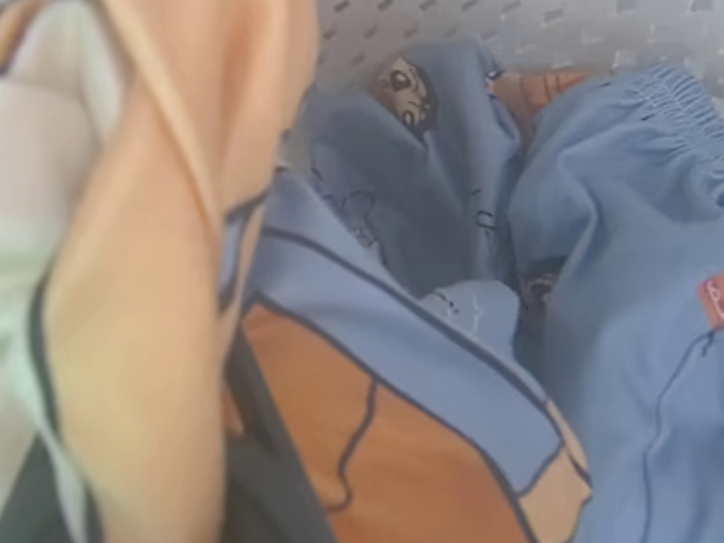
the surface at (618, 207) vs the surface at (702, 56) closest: the surface at (618, 207)
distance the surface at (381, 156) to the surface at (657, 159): 7.6 centimeters
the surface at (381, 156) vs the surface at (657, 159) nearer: the surface at (657, 159)
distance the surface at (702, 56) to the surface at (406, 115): 7.3 centimeters
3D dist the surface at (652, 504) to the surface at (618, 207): 5.7 centimeters
